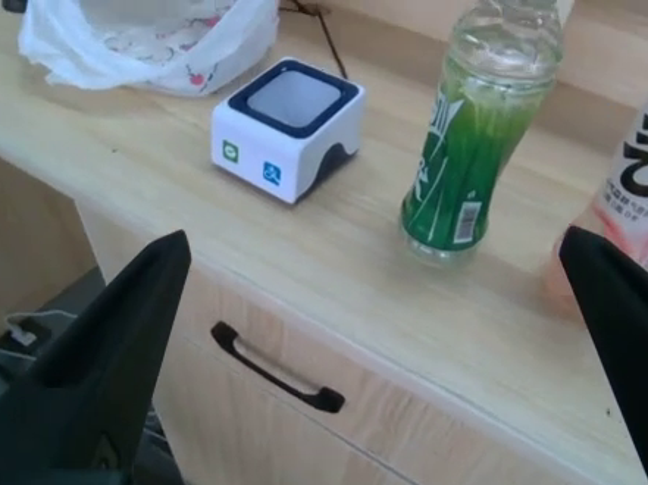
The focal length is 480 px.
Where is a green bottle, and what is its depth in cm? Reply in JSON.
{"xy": [478, 133], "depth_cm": 30.1}
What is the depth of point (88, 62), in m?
0.524
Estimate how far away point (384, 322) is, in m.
0.378
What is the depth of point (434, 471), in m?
0.395
